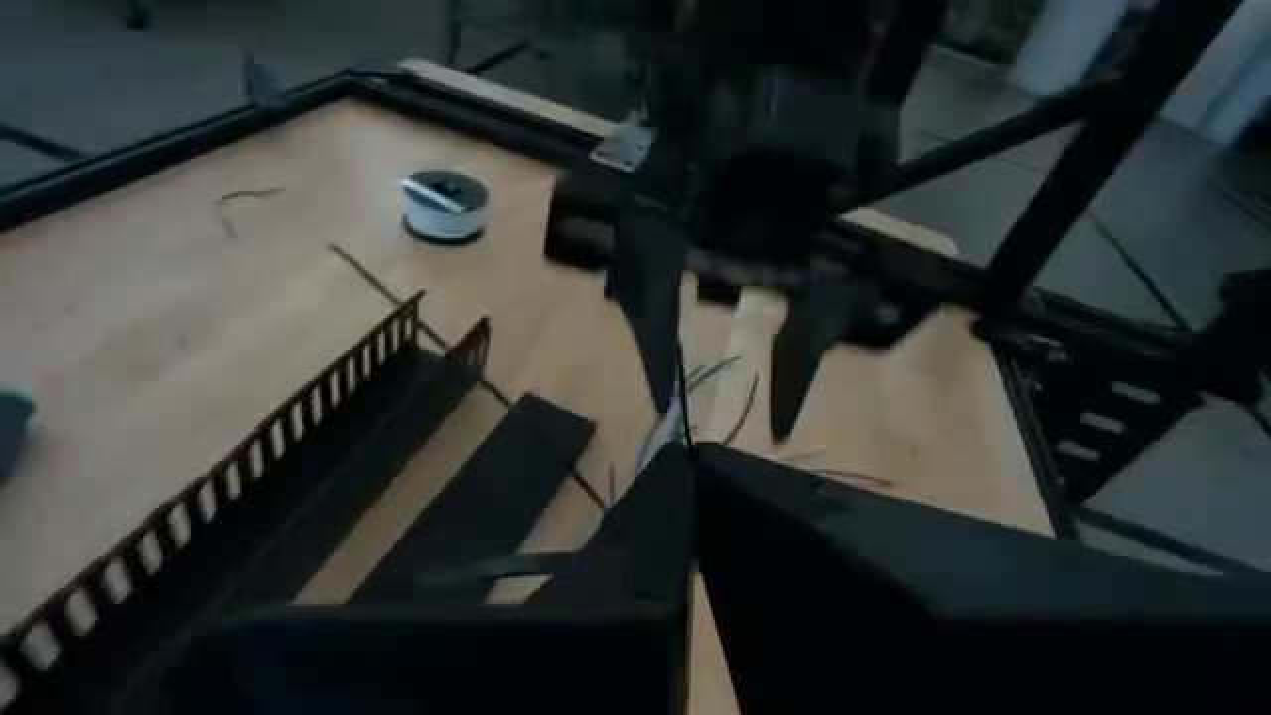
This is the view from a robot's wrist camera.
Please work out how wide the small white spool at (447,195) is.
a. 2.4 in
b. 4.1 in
a. 2.4 in
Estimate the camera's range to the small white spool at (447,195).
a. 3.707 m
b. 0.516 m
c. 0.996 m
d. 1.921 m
b. 0.516 m
